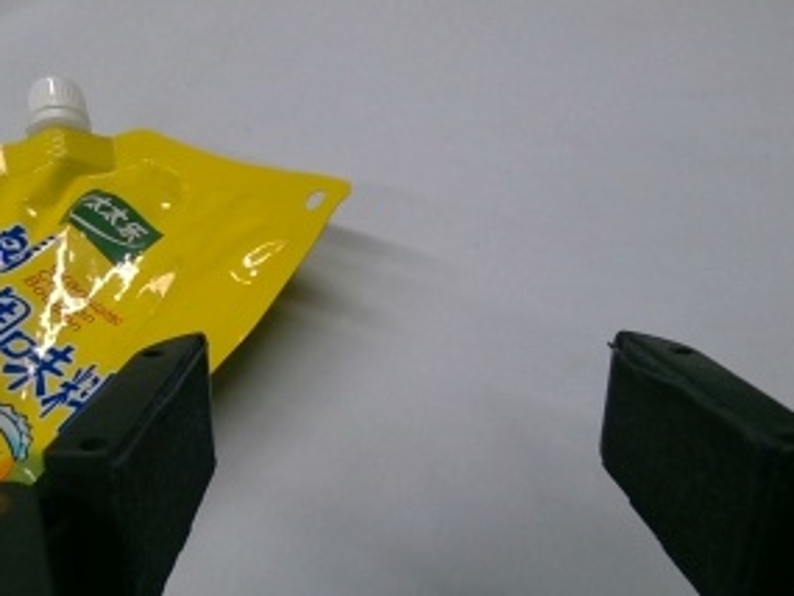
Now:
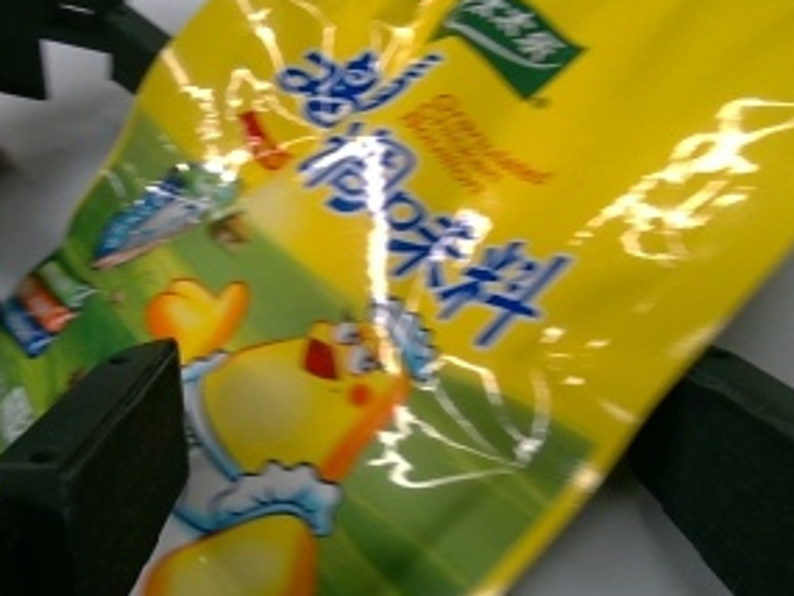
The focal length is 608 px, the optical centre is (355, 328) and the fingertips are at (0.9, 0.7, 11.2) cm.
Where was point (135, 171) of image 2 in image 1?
out of view
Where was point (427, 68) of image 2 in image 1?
[47, 245]
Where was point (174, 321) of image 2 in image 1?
out of view
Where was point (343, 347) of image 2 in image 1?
out of view
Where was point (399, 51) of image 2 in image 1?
[38, 228]
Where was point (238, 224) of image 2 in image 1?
out of view
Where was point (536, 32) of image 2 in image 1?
[130, 222]
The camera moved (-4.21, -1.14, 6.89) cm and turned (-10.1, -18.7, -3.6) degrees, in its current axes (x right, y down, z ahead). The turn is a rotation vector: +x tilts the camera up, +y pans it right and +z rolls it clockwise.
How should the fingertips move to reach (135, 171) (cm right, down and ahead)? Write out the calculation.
Same point in image 1: out of view, so can't triangulate
Depth ≈ 15.6 cm
Right of the camera = (x − centre x) × depth ÷ focal length = (135 − 355) × 15.6 ÷ 608 = -5.6 cm
Down from the camera = (y − centre y) × depth ÷ focal length = (171 − 328) × 15.6 ÷ 608 = -4.0 cm
From the fingertips = (right, down, depth) − fingertips = (-5.6, -4.0, 15.6) − (0.9, 0.7, 11.2) = (-6.5, -4.7, 4.4) cm
Would closing now pinch that exact spot? no
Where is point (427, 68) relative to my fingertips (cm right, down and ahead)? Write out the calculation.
Same point in image 1: (47, 245)
Lens distortion: small
Without the rotation = (47, 245) rotated by (10.1, 18.7, 3.6) degrees = (269, 133)
Shift in x = 269 − 427 = -158 px
Pixels from centre = 269 − 355 = -86 px
Depth = (focal length × move right − pixels from centre × move ahead) ÷ shift = (608 × (-4.21) − (-86) × 6.89) ÷ (-158) = (-2559.68 − (-592.54)) ÷ (-158) = -1967.14 ÷ (-158) = 12.5 cm
Right of the camera = (x − centre x) × depth ÷ focal length = (427 − 355) × 12.5 ÷ 608 = 1.5 cm
Down from the camera = (y − centre y) × depth ÷ focal length = (68 − 328) × 12.5 ÷ 608 = -5.3 cm
From the fingertips = (right, down, depth) − fingertips = (1.5, -5.3, 12.5) − (0.9, 0.7, 11.2) = (0.6, -6.0, 1.3) cm
Would closing now pinch that exact spot? no
